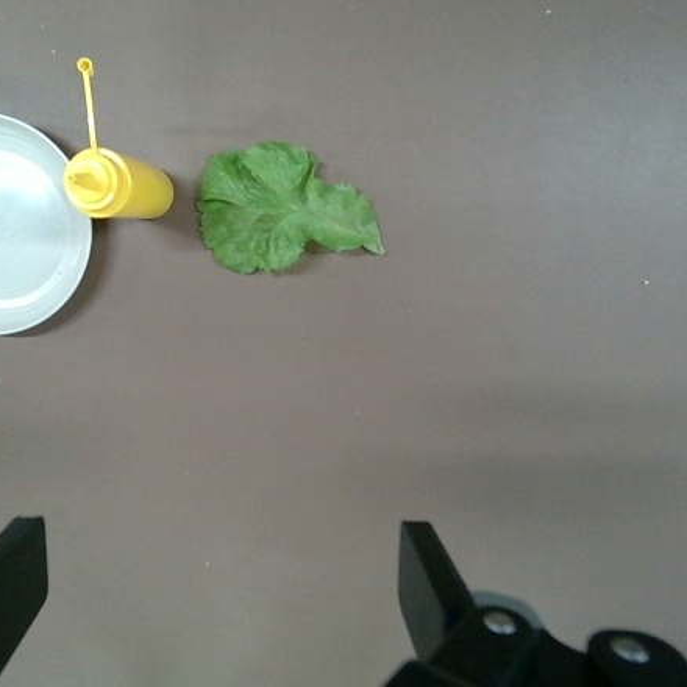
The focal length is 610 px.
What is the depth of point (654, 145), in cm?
52.0
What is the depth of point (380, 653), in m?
0.599
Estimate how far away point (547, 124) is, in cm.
52.3
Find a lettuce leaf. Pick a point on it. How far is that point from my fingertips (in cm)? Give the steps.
Where the fingertips would meet: at (228, 535), depth ≈ 16.4 cm
Lettuce leaf: at (266, 203), depth ≈ 53.6 cm
Ahead = object depth - fingertip depth = 53.6 - 16.4 = 37.2 cm
Right of the fingertips ≈ 0.9 cm
Down from the fingertips ≈ -15.8 cm
Straight-line distance = sqrt(ahead^2 + right^2 + down^2) = sqrt(37.2^2 + 0.9^2 + (-15.8)^2) = 40.4 cm
